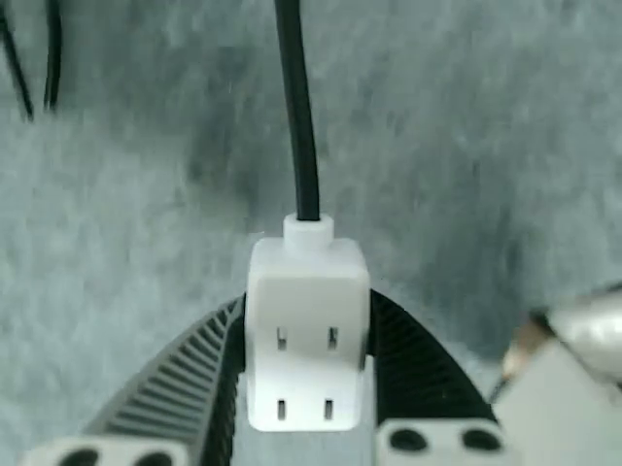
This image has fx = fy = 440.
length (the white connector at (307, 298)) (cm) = 5.5
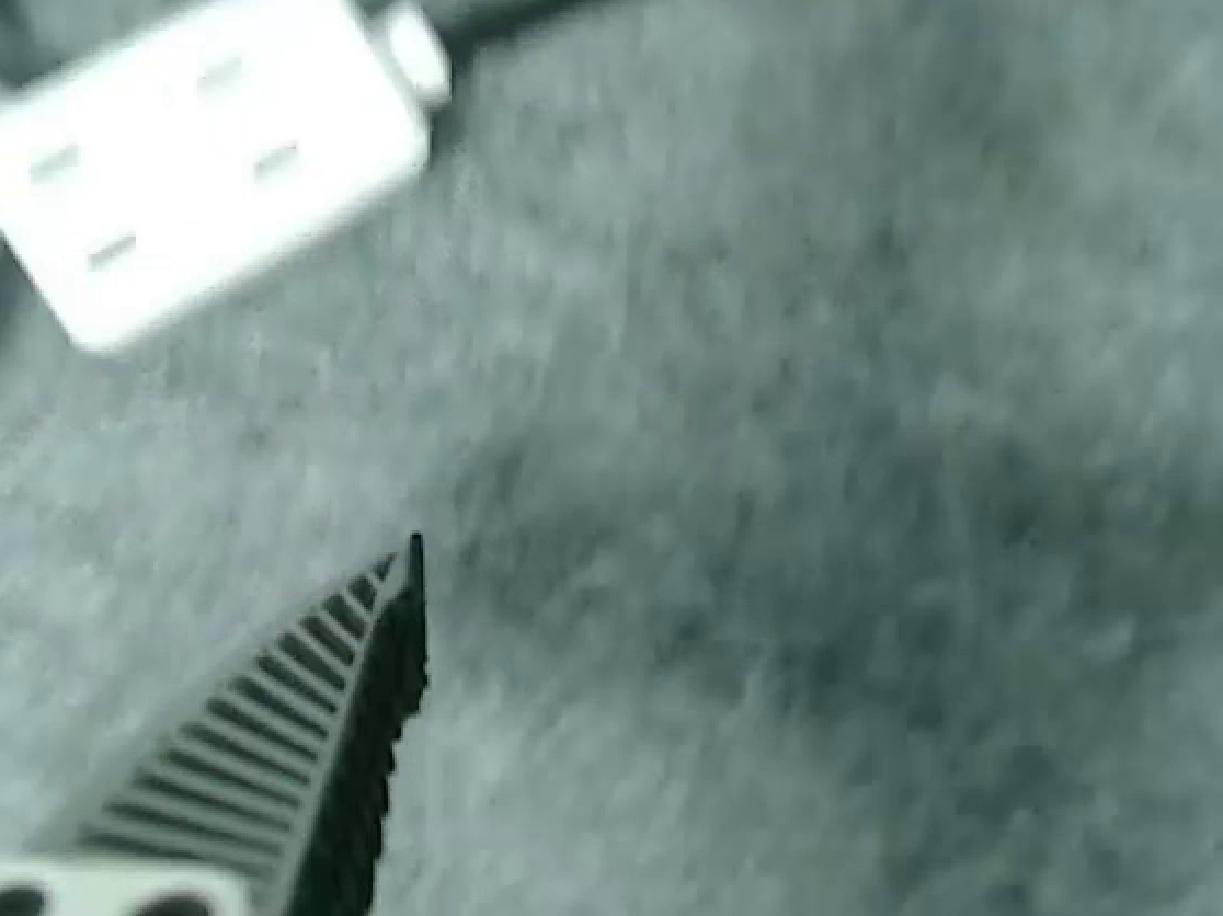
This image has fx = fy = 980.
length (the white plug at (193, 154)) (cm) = 5.7
